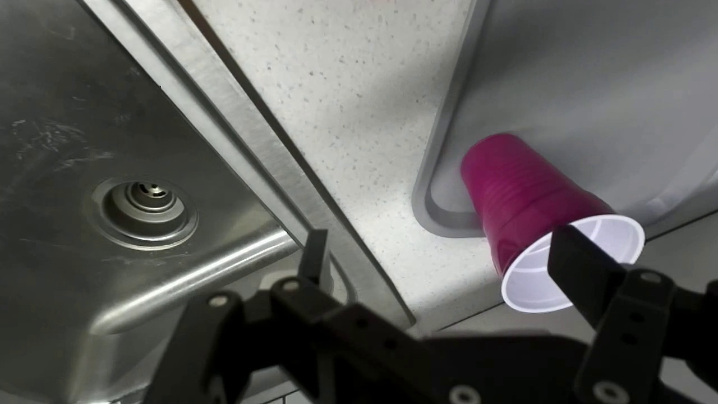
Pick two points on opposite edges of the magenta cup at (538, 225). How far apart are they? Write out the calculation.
Real span ≈ 8.0 cm
Opposite edges: (502, 276), (570, 180)
Span in the image = sqrt((570 - 502)^2 + (276 - 180)^2) = 118 px
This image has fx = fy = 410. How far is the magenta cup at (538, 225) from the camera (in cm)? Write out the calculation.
Distance = focal length * real span / span in the image = 410 * 8.0 / 118 = 27.8 cm
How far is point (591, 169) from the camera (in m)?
0.38
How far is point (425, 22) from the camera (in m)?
0.26
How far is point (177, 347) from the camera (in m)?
0.09
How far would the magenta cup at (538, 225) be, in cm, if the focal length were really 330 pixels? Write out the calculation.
Distance = focal length * real span / span in the image = 330 * 8.0 / 118 = 22.4 cm
